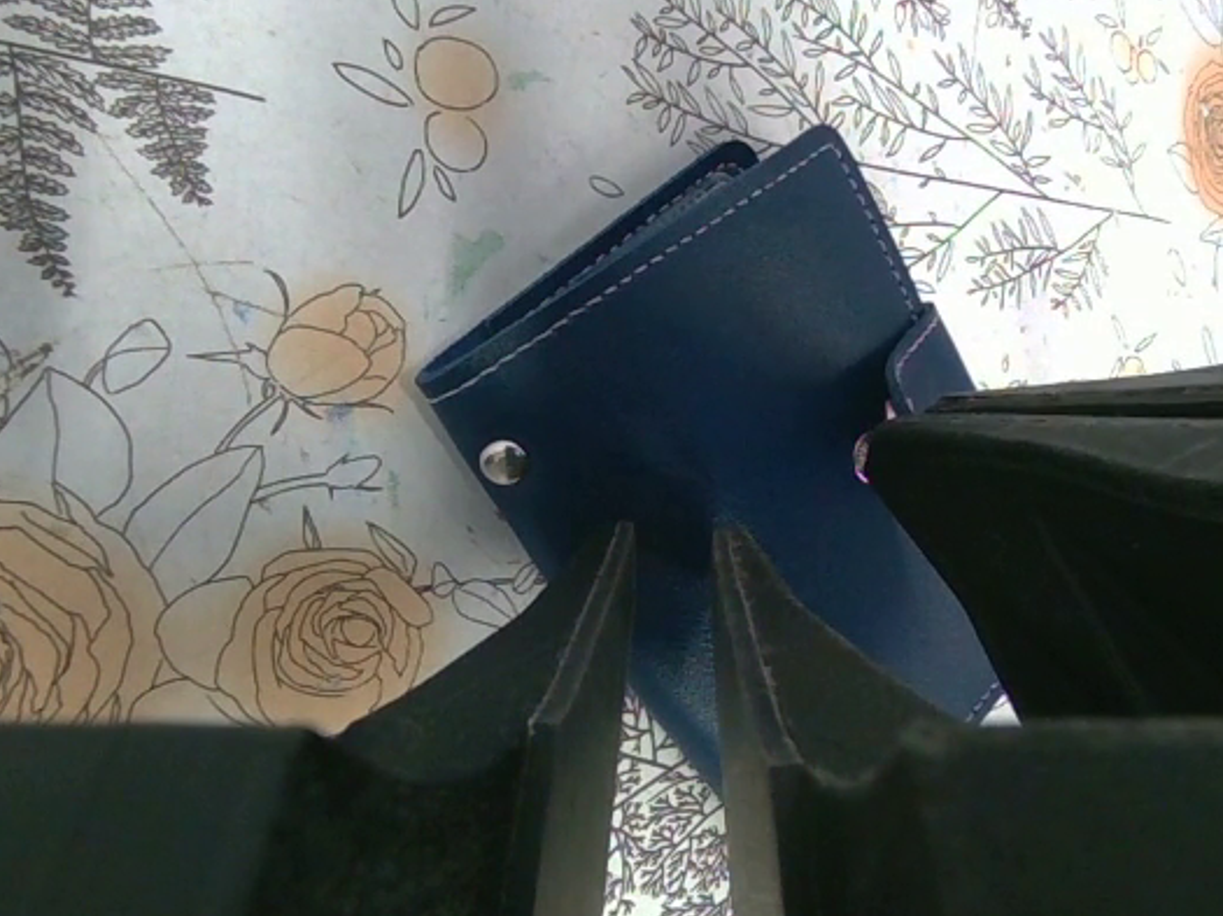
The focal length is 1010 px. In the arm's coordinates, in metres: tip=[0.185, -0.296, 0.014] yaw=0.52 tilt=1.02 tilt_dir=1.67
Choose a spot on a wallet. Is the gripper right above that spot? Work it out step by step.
Wallet: pixel (665, 397)
Going straight down, the gripper lands at: (672, 546)
Gap right in the picture ≈ -0.001 m
Gap up in the picture ≈ 0.022 m
Picture right, in the arm's axes = (cos(yaw), sin(yaw)) = (cos(0.52), sin(0.52)) = (0.868, 0.497)
Picture up, in the arm's axes = (-sin(yaw), cos(yaw)) = (-0.497, 0.868)
Move = gap right × picture right + gap up × picture up = -0.001 × (0.868, 0.497) + 0.022 × (-0.497, 0.868) = (-0.012, 0.019) m
New position = tip + move = (0.185, -0.296) + (-0.012, 0.019) = (0.173, -0.277) m
Length of the move = √((-0.012)² + 0.019²) = 0.022 m
Lined up (within 0.02 m)? 0.022 ≥ 0.02, so no
